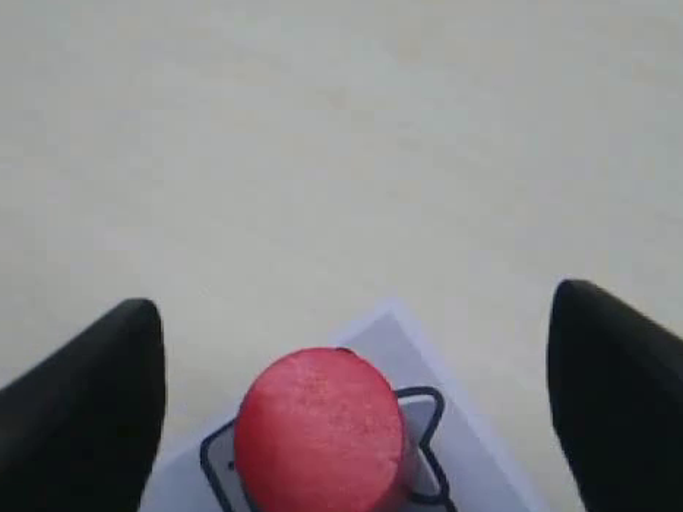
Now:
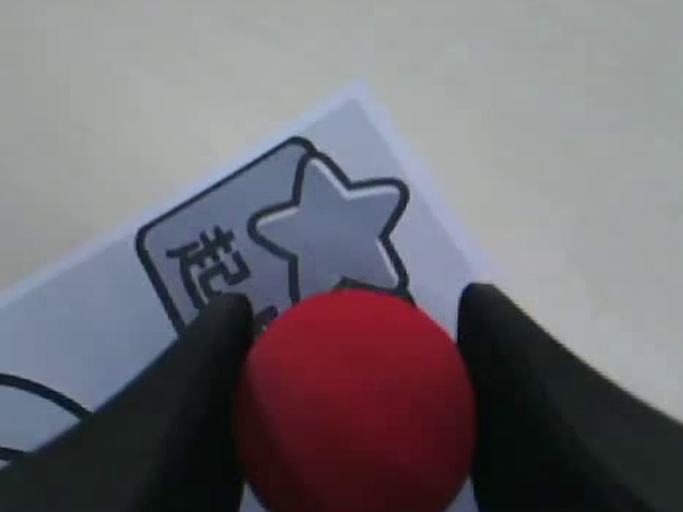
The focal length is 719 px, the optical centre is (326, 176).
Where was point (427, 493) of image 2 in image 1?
moved
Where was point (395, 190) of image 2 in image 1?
[431, 398]
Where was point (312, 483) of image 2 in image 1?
out of view
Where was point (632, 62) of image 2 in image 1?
[625, 272]
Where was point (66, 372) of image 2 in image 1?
out of view
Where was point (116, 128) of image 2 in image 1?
[179, 345]
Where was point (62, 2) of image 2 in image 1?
[130, 233]
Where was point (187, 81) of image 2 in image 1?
[241, 300]
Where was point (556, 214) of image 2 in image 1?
hidden
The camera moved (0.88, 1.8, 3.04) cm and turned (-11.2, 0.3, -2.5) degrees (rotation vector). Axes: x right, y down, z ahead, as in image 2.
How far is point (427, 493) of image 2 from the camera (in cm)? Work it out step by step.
Same point in image 1: it moved, so can't triangulate
Depth by eye ≈ 9.7 cm
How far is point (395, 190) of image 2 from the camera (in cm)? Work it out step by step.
Same point in image 1: (431, 398)
Lens distortion: small
Corrected for the turn = (431, 398) rotated by (11.2, -0.3, 2.5) degrees = (417, 255)
Disparity in y = 255 − 190 = 65 px
Pixels from centre = 255 − 176 = 79 px
Depth = (focal length × move down − pixels from centre × move ahead) ÷ disparity = (719 × 1.8 − 79 × 3.04) ÷ 65 = (1294.2 − 240.16) ÷ 65 = 1054.04 ÷ 65 = 16.2 cm
